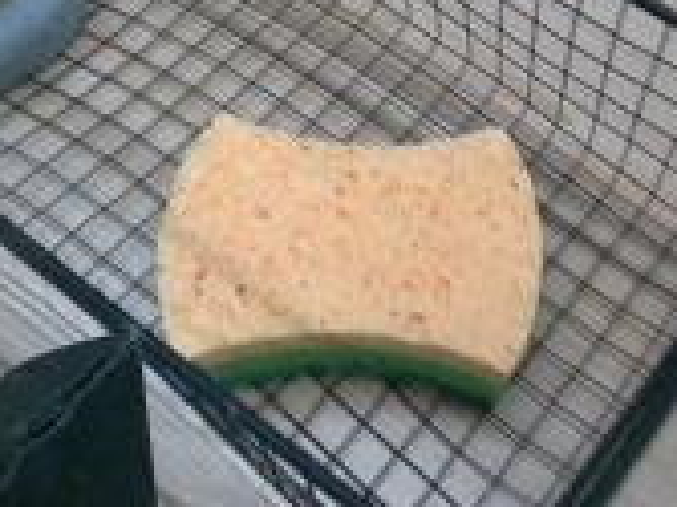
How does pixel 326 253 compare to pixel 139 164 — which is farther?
pixel 139 164

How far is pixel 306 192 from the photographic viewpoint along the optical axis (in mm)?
244

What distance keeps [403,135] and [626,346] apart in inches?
3.88

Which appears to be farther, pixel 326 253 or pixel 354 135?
pixel 354 135

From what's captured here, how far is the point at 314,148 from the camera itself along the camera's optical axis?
0.251 m

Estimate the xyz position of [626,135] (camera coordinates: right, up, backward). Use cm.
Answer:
(9.5, 3.9, -28.4)

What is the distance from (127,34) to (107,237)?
8.2 centimetres

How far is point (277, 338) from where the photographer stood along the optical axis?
0.221 m

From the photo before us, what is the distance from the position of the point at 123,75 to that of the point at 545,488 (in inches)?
7.52

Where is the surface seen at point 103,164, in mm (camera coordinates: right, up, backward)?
(-71, 27, -287)

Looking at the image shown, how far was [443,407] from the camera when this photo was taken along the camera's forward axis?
0.782 ft

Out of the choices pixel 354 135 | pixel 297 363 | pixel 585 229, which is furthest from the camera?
pixel 354 135

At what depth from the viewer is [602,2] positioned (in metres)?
0.320

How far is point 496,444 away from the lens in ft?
0.762

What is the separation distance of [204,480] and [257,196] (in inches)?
3.00

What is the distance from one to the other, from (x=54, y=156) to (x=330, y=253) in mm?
105

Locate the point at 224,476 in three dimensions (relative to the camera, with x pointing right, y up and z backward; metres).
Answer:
(-0.029, -0.059, -0.234)

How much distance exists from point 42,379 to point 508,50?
0.829 feet

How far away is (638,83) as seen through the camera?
0.273 meters

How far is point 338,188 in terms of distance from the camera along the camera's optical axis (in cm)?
24.4

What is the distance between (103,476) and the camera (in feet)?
0.273

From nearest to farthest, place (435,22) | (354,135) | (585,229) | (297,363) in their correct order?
(297,363), (585,229), (354,135), (435,22)

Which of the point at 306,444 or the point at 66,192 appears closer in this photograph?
the point at 306,444
